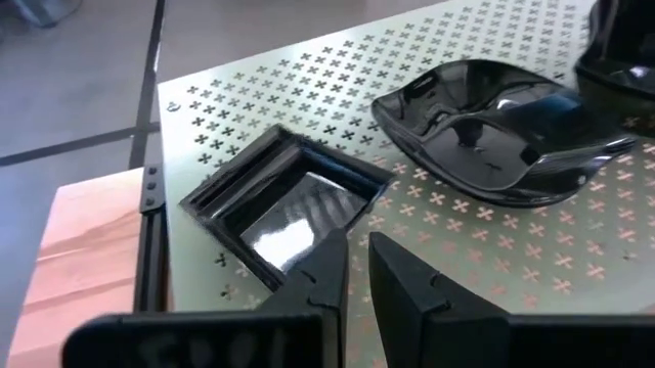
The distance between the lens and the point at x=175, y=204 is 17.2cm.
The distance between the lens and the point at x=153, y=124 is 173.7cm.
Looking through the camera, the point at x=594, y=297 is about 12.7cm away.
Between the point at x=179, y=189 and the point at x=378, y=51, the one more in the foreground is the point at x=179, y=189.
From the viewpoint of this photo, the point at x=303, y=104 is 20.8cm away.
